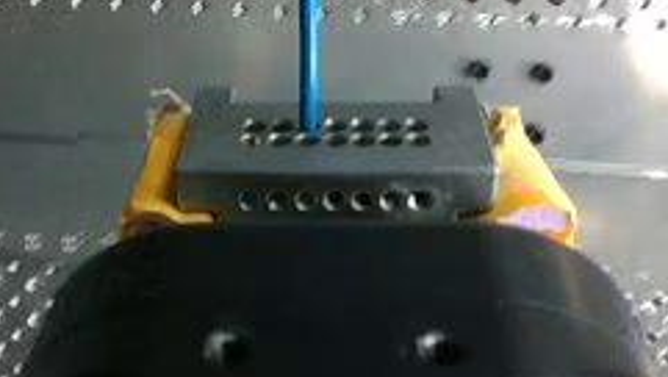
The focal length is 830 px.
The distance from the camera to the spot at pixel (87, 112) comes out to four hundred twenty-one millimetres.
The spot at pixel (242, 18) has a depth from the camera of four hundred six millimetres.
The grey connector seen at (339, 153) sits one hundred twelve millimetres from the camera.
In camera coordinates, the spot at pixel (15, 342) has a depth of four hundred fifty-seven millimetres.
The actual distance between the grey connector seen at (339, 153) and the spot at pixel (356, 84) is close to three hundred five millimetres.
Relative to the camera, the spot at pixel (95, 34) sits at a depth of four hundred eleven millimetres.
